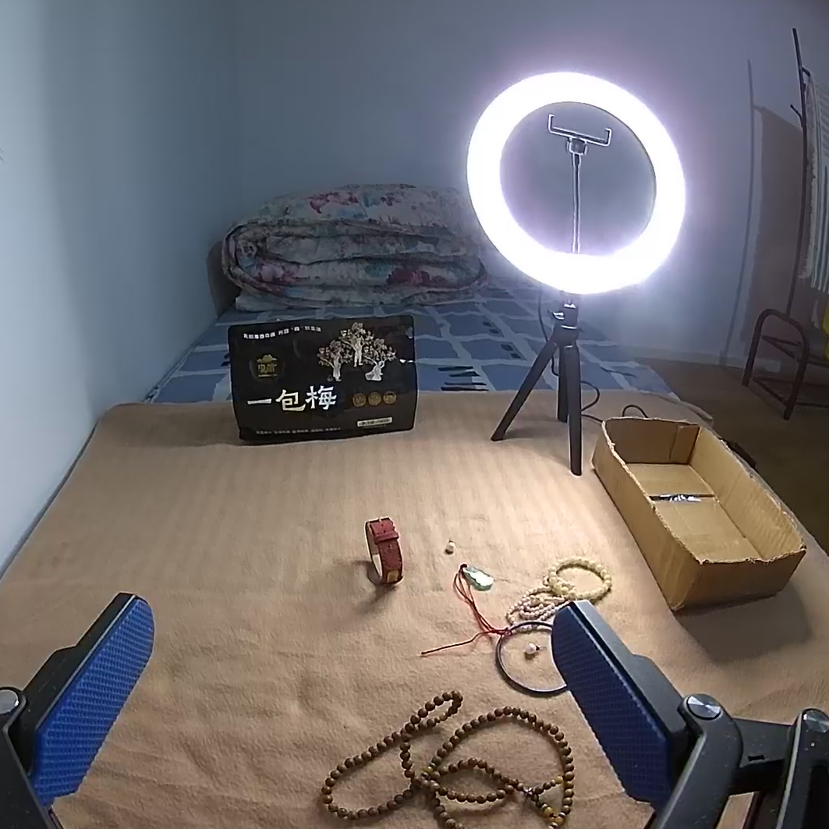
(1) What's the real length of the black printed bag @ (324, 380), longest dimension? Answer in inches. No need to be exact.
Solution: Around 9 in, longest side.
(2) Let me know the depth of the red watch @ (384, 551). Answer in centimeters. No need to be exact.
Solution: 39 cm, roughly.
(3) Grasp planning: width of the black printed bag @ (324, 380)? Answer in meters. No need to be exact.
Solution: My estimate is 0.15 m.
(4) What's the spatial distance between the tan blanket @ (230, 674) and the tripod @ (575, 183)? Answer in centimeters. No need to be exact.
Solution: That's roughly 59 cm.
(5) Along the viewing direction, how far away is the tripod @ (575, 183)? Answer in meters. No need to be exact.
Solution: Somewhere near 0.42 m.
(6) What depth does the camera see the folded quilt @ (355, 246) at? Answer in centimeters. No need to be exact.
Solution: I'd estimate 117 cm.
